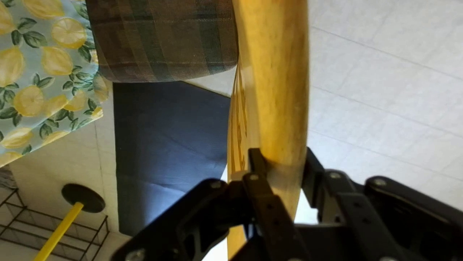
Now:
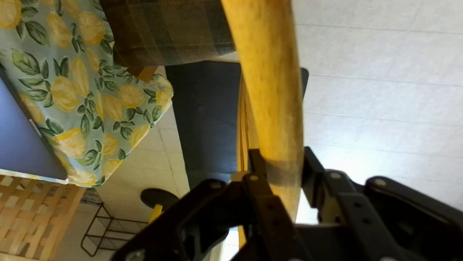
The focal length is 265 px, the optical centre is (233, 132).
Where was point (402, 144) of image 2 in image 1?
hidden
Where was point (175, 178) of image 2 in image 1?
[103, 178]
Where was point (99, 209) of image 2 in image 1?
[11, 195]
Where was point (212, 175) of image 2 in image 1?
[143, 184]
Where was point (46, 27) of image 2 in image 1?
out of view
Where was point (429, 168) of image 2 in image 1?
hidden
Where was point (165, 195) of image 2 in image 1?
[89, 194]
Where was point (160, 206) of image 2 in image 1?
[80, 204]
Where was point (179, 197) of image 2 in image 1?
[106, 198]
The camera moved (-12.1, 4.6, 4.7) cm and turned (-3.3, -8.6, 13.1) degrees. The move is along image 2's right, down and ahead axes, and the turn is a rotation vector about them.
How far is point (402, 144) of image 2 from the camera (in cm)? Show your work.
Match in image 1: hidden, so can't triangulate
Depth ≈ 148.7 cm
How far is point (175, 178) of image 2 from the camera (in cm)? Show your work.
Match in image 1: (103, 178)
Lens distortion: small
Without the rotation = (103, 178) rotated by (3.3, 8.6, -13.1) degrees = (161, 182)
Shift in x = 161 - 175 = -14 px
Pixels from centre = 161 - 233 = -72 px
Depth = (focal length * move right - pixels from centre * move ahead) / shift = (265 * (-12.1) - (-72) * 4.7) / (-14) = (-3206.5 - (-338.4)) / (-14) = -2868.1 / (-14) = 204.9 cm
